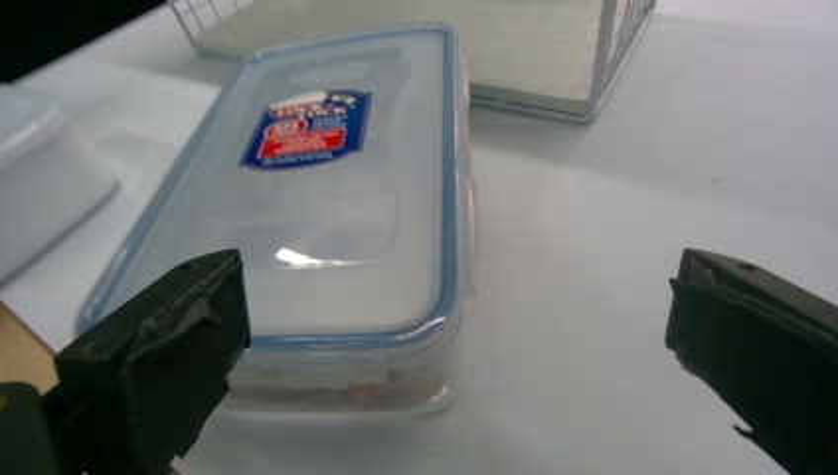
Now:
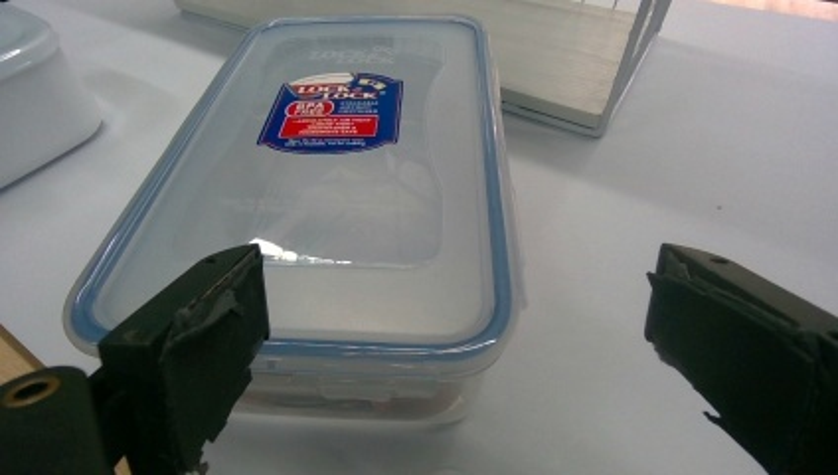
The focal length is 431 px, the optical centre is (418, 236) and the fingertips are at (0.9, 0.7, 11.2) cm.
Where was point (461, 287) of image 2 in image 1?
[412, 278]
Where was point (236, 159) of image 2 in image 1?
[220, 182]
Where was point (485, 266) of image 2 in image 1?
[435, 257]
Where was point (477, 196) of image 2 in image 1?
[432, 193]
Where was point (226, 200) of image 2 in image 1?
[210, 219]
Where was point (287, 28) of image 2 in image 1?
[273, 57]
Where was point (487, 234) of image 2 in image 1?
[439, 227]
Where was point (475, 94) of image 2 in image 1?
[440, 97]
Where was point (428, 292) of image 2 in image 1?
[383, 284]
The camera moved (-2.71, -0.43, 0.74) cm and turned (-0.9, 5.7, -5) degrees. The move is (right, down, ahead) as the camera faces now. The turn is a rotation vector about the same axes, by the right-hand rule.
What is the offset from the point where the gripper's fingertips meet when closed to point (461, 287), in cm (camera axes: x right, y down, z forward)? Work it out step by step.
In image 1: (412, 278)
Lens distortion: small
Without the rotation = (412, 278) rotated by (0.9, -5.7, 5) degrees = (366, 269)
Parallax in x = 366 - 461 = -95 px
Pixels from centre = 366 - 418 = -52 px
Depth = (focal length * move right - pixels from centre * move ahead) / parallax = (431 * (-2.71) - (-52) * 0.74) / (-95) = (-1168.01 - (-38.48)) / (-95) = -1129.53 / (-95) = 11.9 cm
Right of the camera = (x - centre x) * depth / focal length = (461 - 418) * 11.9 / 431 = 1.2 cm
Down from the camera = (y - centre y) * depth / focal length = (287 - 236) * 11.9 / 431 = 1.4 cm
Offset = (right, down, depth) - fingertips = (1.2, 1.4, 11.9) - (0.9, 0.7, 11.2) = (0.3, 0.7, 0.7) cm
If I closed now, would that point be between the fingertips? yes
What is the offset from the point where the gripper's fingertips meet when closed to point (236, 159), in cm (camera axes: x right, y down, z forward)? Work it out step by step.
In image 1: (220, 182)
Lens distortion: small
Without the rotation = (220, 182) rotated by (0.9, -5.7, 5) degrees = (171, 152)
Parallax in x = 171 - 236 = -65 px
Pixels from centre = 171 - 418 = -247 px
Depth = (focal length * move right - pixels from centre * move ahead) / parallax = (431 * (-2.71) - (-247) * 0.74) / (-65) = (-1168.01 - (-182.78)) / (-65) = -985.23 / (-65) = 15.2 cm
Right of the camera = (x - centre x) * depth / focal length = (236 - 418) * 15.2 / 431 = -6.4 cm
Down from the camera = (y - centre y) * depth / focal length = (159 - 236) * 15.2 / 431 = -2.7 cm
Offset = (right, down, depth) - fingertips = (-6.4, -2.7, 15.2) - (0.9, 0.7, 11.2) = (-7.3, -3.4, 4.0) cm
If I closed now, would that point be between the fingertips? no
